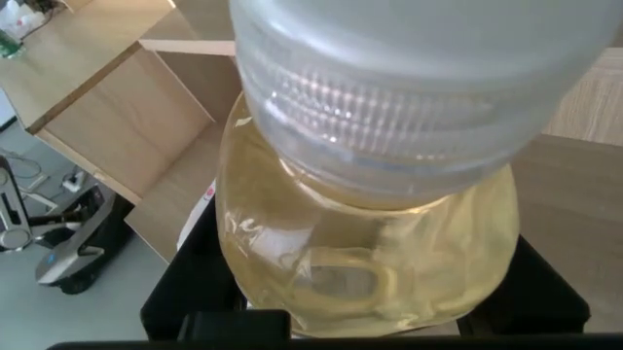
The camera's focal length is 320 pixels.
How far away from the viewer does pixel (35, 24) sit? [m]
1.523 m.
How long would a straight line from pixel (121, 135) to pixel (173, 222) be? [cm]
24.5 cm.
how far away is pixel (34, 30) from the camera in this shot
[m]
1.524 m.
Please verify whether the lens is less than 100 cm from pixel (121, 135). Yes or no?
Yes.
